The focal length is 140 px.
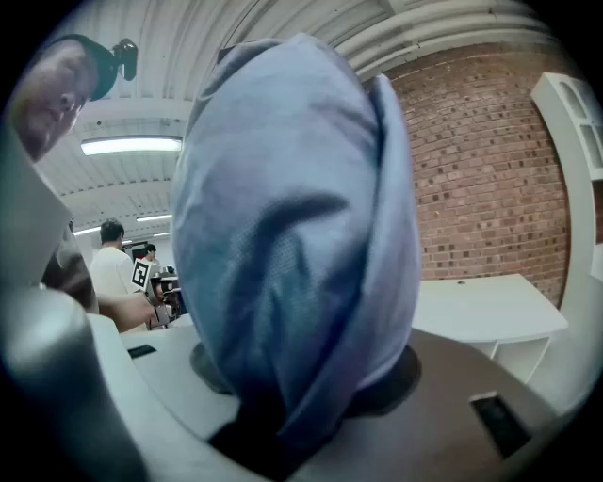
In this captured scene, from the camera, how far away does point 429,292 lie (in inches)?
27.49
